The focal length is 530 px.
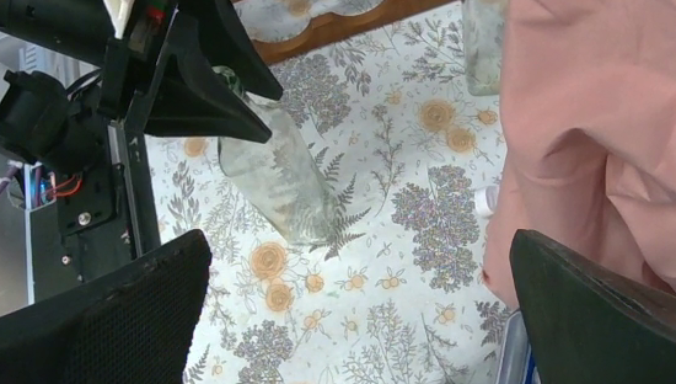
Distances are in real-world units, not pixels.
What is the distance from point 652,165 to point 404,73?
38.4cm

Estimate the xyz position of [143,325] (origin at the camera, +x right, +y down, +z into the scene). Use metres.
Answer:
(-0.039, 0.026, 0.108)

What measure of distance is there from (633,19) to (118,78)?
0.804ft

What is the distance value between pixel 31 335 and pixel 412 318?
456mm

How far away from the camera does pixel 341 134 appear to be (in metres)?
0.598

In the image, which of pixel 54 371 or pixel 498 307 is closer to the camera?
pixel 54 371

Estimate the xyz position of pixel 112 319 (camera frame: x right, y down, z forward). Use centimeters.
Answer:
(-4.0, 2.2, 9.6)

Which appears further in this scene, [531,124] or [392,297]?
[392,297]

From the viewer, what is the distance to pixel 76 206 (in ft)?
2.094

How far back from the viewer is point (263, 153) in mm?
389

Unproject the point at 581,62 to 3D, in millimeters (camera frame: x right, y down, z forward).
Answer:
(122, -65, 256)

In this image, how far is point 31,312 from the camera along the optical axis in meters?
0.090

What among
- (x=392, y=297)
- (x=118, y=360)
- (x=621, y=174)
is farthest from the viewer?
(x=392, y=297)

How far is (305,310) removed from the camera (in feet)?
1.762

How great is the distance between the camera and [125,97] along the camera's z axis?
281 mm

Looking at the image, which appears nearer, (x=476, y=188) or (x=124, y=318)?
(x=124, y=318)

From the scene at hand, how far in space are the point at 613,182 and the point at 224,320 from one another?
39.7 cm

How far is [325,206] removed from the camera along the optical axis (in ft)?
1.703

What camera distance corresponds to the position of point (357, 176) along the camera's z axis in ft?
1.887

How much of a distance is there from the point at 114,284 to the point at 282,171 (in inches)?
12.46

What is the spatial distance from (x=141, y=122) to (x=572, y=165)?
238 millimetres

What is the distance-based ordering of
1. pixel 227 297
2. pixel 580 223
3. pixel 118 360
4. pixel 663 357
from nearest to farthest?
pixel 663 357, pixel 118 360, pixel 580 223, pixel 227 297

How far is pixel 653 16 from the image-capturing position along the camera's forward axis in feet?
0.740
